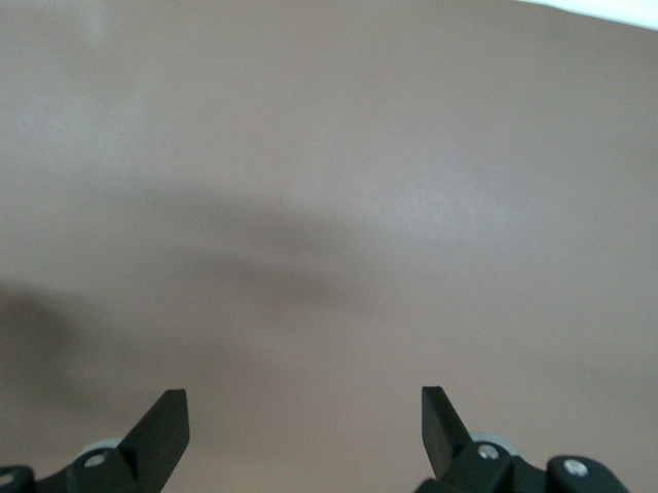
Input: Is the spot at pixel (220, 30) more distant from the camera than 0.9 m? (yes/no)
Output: No.
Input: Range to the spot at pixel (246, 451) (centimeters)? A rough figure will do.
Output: 52
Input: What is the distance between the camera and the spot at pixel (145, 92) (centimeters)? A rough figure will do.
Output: 48
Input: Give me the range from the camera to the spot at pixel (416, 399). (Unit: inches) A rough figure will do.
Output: 19
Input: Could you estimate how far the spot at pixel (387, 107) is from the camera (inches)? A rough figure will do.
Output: 18
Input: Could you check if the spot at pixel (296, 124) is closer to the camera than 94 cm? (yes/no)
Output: Yes.
